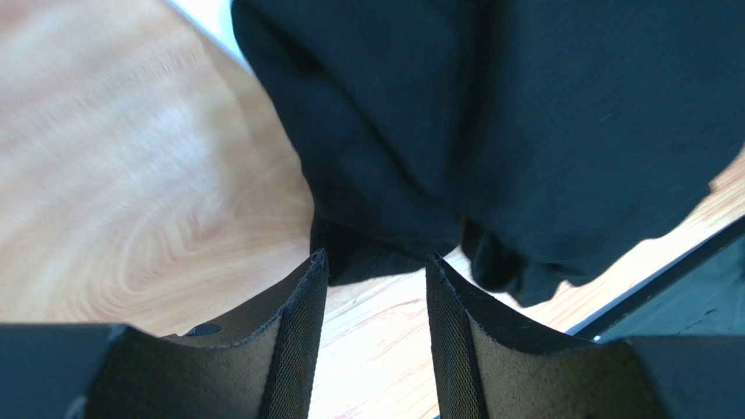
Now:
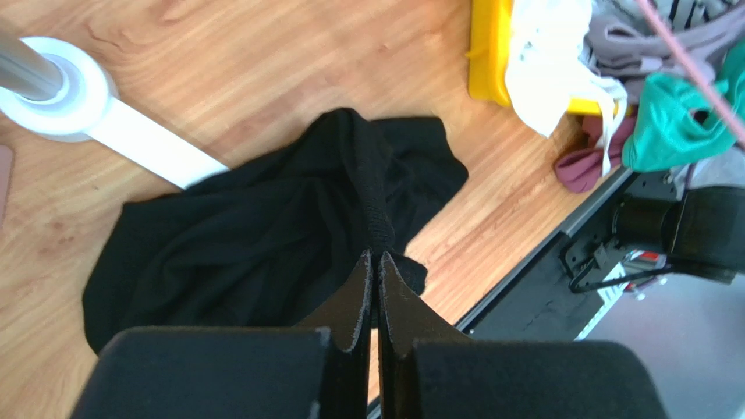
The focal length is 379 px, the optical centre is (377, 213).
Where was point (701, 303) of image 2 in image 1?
out of view
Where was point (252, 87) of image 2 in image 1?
out of view
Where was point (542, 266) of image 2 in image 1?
[723, 257]
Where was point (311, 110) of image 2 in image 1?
out of view
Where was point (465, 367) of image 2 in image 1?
on the gripper
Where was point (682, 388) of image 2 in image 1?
out of view
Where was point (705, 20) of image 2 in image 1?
out of view
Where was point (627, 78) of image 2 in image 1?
out of view
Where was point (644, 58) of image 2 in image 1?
out of view
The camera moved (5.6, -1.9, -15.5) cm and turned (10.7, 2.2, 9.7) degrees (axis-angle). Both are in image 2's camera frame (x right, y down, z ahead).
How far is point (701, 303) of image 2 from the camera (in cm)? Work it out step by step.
Match in image 1: out of view, so can't triangulate
Estimated depth ≈ 54.9 cm
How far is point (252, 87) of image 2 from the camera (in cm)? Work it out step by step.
Match in image 1: out of view, so can't triangulate
Estimated depth ≈ 28.9 cm
